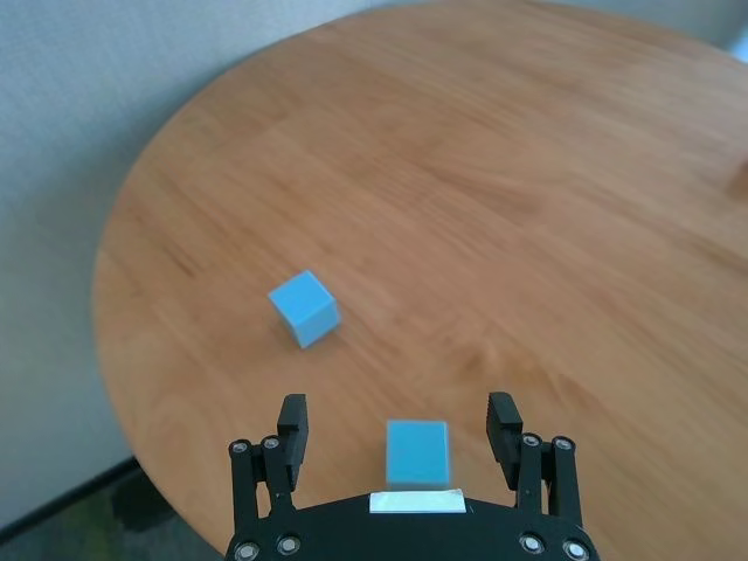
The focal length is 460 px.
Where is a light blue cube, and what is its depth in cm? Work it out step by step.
Position in the image: (307, 309)
Opposite edges: (290, 280), (324, 333)
Span in the image = sqrt((324 - 290)^2 + (333 - 280)^2) = 63 px
True span ≈ 4.0 cm
Depth = focal length * true span / span in the image = 460 * 4.0 / 63 = 29.2 cm
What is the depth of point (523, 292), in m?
0.305
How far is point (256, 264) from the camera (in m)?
0.337
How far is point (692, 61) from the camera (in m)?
0.424
